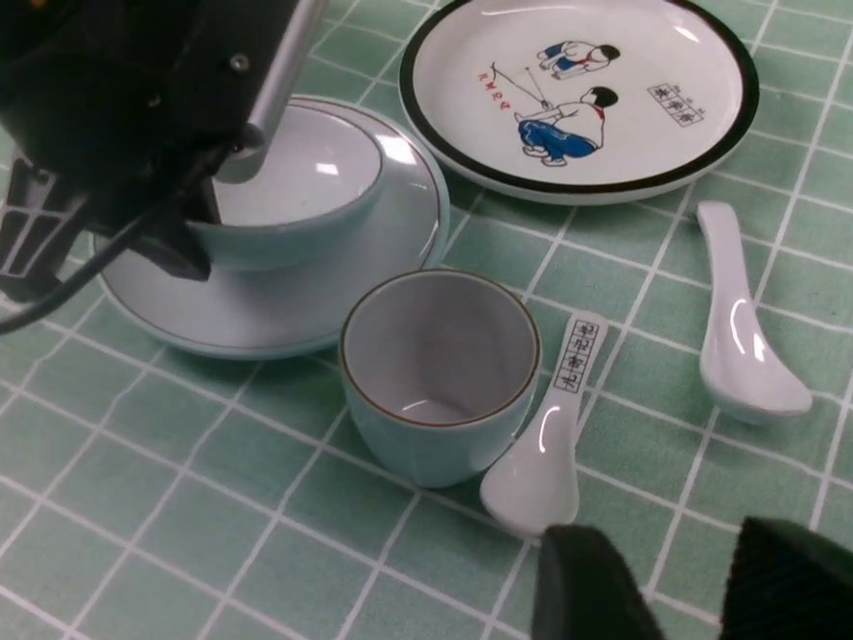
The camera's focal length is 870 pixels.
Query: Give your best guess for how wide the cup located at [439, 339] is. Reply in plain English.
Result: For the cup located at [439, 339], the width is 7.4 cm.
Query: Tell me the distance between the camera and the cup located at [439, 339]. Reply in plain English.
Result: From the lens, the cup located at [439, 339] is about 36.5 cm away.
